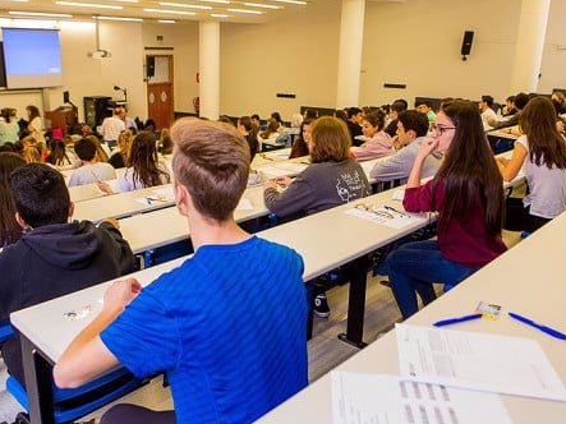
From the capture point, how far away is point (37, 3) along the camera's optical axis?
1108 cm

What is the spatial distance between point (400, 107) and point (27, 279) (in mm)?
7186

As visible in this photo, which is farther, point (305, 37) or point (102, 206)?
point (305, 37)

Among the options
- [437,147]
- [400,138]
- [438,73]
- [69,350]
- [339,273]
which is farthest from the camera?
[438,73]

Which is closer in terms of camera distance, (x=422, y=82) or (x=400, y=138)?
(x=400, y=138)

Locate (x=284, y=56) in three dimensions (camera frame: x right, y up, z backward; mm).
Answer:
(37, 4493, -15345)

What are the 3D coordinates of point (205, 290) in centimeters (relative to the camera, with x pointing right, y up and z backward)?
(-17, -17, -115)

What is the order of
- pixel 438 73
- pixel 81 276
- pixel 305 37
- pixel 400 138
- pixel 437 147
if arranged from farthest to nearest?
pixel 305 37
pixel 438 73
pixel 400 138
pixel 437 147
pixel 81 276

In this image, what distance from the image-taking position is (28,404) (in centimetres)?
177

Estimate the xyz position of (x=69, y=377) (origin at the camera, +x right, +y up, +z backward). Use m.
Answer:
(-0.50, -0.38, -1.22)

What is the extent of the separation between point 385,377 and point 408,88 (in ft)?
41.4

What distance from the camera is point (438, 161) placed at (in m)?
4.26

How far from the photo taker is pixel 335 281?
131 inches

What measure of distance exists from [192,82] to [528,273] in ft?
55.9

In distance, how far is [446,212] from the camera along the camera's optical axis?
2.56 meters

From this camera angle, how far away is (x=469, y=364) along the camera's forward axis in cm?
133

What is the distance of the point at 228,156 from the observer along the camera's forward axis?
1.27m

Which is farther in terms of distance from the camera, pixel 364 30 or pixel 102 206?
pixel 364 30

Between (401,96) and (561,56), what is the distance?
11.8 feet

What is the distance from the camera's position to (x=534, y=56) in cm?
976

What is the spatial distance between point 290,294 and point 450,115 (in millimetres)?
1634

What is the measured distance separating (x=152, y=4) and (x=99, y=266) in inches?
427

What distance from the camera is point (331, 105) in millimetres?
14715
